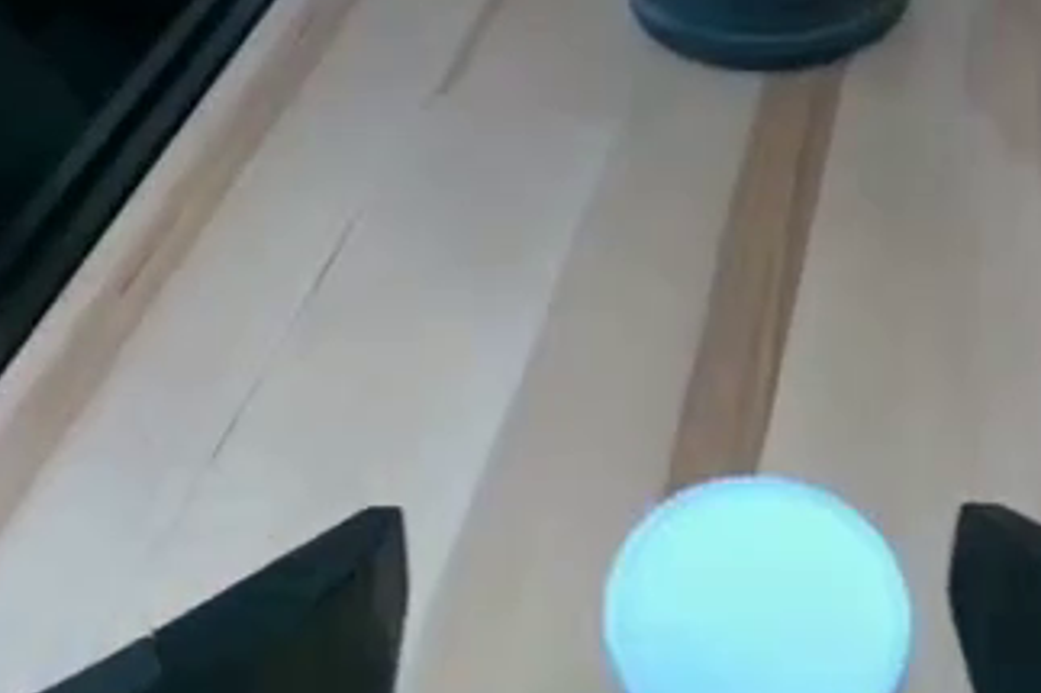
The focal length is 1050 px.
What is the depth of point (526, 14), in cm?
24.6
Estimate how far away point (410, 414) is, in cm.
18.1
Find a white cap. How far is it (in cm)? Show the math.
Position in the image: (755, 604)
Edges: (610, 586), (903, 676)
Span in the image = √((903 − 610)² + (676 − 586)²) = 307 px
Real span ≈ 2.5 cm
Distance from the camera = focal length × real span ÷ span in the image = 1050 × 2.5 ÷ 307 = 8.6 cm
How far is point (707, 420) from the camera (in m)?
0.17
